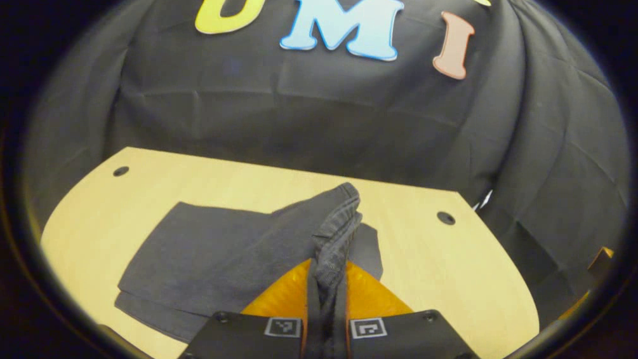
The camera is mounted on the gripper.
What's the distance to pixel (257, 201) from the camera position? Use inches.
17 in
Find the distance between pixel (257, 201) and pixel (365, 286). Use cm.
38 cm
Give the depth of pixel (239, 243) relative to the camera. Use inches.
11 in
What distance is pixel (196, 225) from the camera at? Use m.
0.31 m
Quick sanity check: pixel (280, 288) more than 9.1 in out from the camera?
Nope
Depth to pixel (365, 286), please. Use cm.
10 cm
